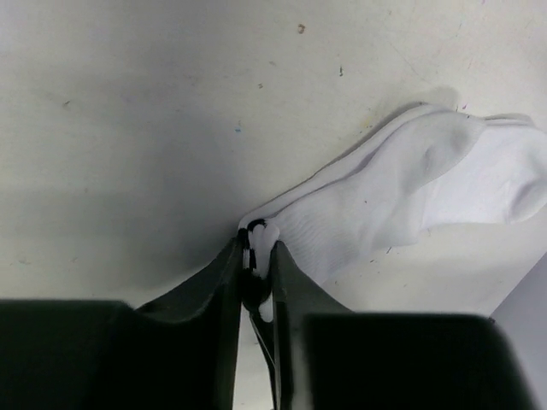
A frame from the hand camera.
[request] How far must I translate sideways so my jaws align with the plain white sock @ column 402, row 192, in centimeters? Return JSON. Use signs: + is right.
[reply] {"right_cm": 7.6}
